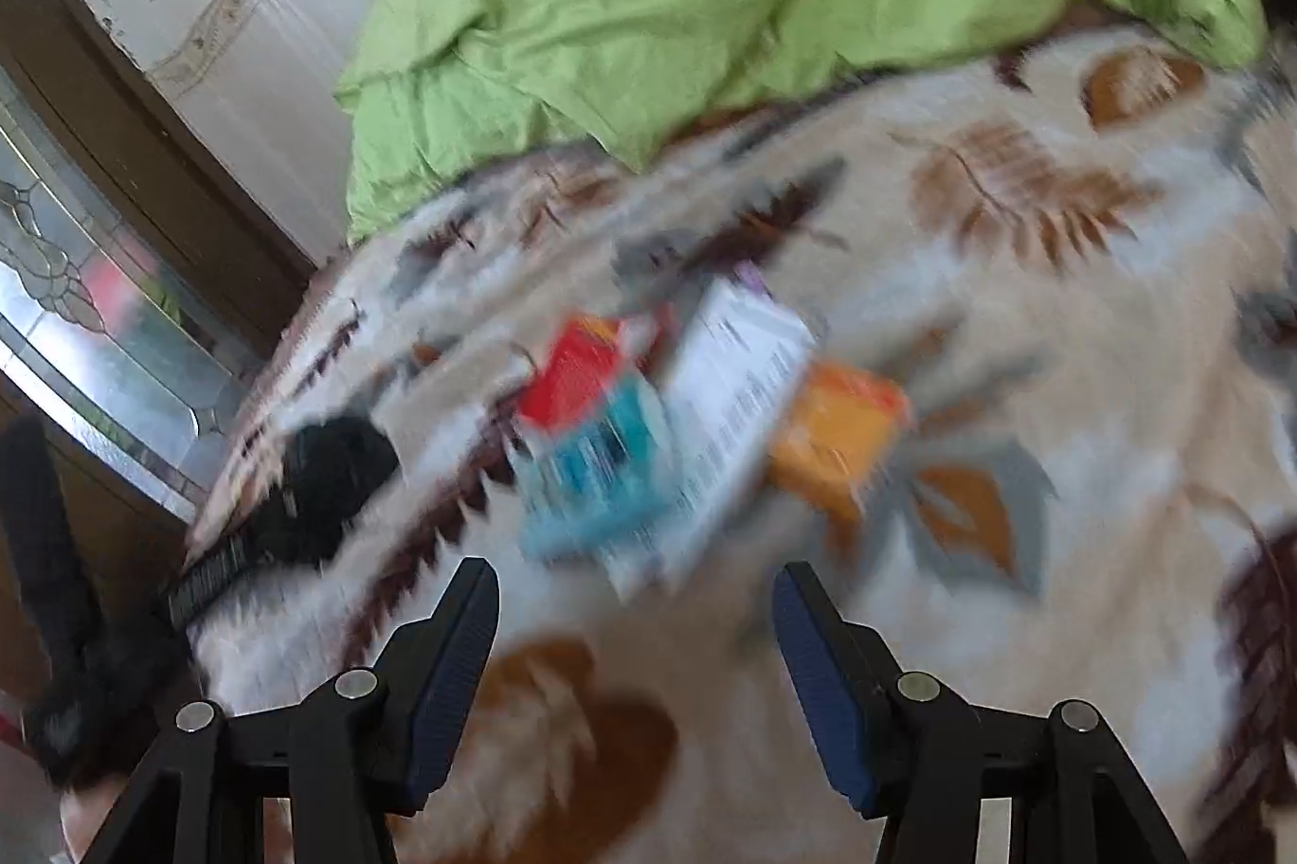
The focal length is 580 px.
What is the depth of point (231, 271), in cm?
88.2
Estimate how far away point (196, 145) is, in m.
0.79
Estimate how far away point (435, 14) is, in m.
0.44
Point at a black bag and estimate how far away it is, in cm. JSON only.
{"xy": [332, 474], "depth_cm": 21.9}
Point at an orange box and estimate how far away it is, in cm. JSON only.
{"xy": [843, 436], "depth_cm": 19.4}
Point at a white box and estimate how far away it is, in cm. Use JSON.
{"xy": [739, 388], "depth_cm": 20.6}
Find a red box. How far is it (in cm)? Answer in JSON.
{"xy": [573, 374], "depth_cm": 29.3}
